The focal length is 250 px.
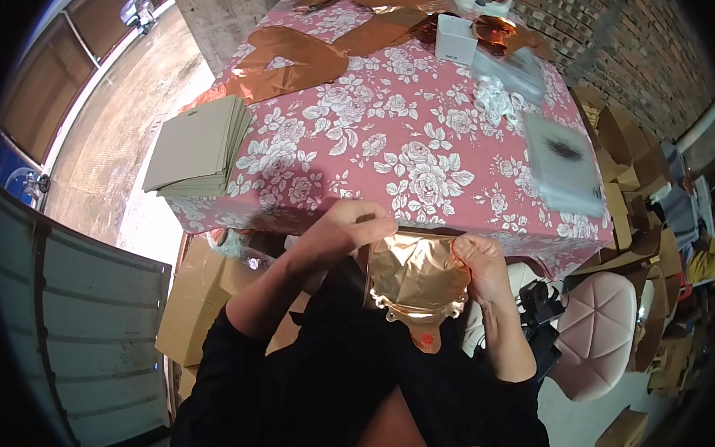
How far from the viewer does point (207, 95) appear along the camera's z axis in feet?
1.47

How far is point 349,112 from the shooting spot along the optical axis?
0.41 meters

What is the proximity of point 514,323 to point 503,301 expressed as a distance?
5.0 cm

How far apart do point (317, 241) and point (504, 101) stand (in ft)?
1.50

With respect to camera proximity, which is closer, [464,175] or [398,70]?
[464,175]

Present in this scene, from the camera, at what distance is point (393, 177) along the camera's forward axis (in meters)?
0.37

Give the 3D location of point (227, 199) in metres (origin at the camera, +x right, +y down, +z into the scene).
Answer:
(-0.223, -0.038, 0.376)

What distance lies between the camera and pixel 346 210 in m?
0.28

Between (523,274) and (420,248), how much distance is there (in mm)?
556

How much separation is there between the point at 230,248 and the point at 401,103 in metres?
0.64

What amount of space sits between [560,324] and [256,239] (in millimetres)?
1023

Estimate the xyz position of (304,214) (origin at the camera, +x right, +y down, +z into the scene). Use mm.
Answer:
(-84, -13, 382)

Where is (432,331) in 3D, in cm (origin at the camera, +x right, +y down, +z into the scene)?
(9.2, 13.5, 27.7)

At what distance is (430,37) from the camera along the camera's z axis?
1.624 feet

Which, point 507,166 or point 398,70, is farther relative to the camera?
point 398,70

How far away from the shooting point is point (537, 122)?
405 millimetres

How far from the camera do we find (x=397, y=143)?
39.0 centimetres

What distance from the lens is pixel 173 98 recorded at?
1.98m

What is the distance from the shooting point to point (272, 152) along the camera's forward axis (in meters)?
0.39

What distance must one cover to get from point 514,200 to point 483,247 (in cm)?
13.6
